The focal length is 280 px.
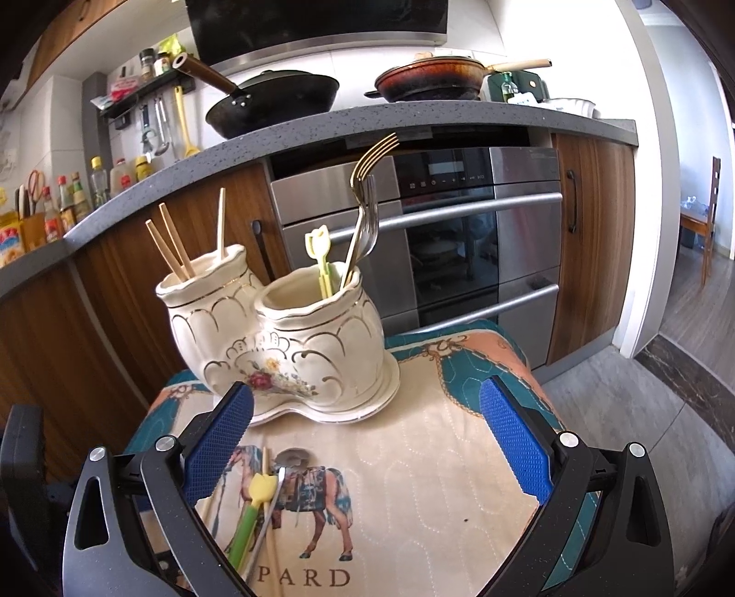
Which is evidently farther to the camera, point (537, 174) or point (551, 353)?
point (551, 353)

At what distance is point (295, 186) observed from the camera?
40.8 cm

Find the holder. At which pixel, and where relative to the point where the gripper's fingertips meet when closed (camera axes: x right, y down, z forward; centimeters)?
[285, 340], offset (-5.6, -1.2, 5.2)

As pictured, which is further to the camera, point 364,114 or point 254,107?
point 254,107

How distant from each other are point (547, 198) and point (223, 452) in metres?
0.608

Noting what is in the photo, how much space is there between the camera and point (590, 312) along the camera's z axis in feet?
2.270

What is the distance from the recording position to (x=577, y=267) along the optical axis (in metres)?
0.600

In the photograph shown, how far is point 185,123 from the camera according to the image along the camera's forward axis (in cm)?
68.1

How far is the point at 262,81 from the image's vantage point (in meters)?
0.433

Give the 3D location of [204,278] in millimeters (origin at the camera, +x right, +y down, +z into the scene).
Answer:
(-111, -17, 170)

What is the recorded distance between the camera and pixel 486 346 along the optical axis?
275 millimetres

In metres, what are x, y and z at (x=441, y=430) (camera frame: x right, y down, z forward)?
(0.058, 0.099, 0.201)

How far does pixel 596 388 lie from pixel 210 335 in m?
1.070

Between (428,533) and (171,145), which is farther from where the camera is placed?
(171,145)

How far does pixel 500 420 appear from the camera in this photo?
9.0 centimetres

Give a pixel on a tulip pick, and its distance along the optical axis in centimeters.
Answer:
[322, 257], 22.6 centimeters

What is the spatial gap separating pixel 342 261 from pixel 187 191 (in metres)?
0.296

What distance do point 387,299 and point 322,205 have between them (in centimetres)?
20.7

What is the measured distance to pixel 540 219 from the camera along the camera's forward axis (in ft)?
1.701

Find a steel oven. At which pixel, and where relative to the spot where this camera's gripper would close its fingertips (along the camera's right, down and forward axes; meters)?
(460, 248), offset (0.174, -0.140, 0.382)
